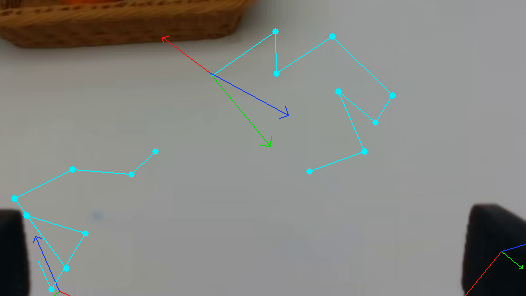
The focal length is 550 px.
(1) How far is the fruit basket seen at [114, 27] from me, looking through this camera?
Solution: The camera is 52.3 centimeters from the fruit basket seen at [114, 27].
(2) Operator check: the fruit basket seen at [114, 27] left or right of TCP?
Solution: The answer is left.
